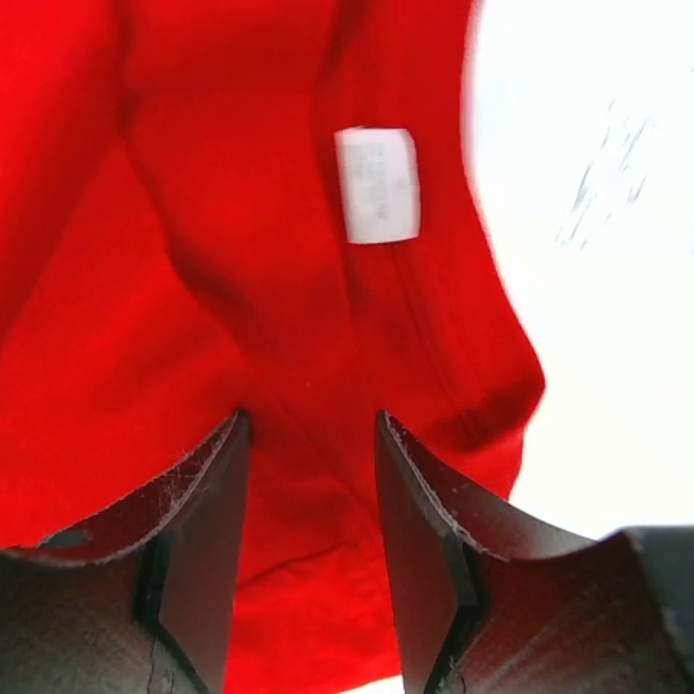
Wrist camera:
Along where the gripper points, the separation between its tips and the red cloth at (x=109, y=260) is 2.1 cm.
To reach the white label, the hand has to go right.
The side-to-side move that centers the gripper on the red cloth is 4.7 cm to the left.
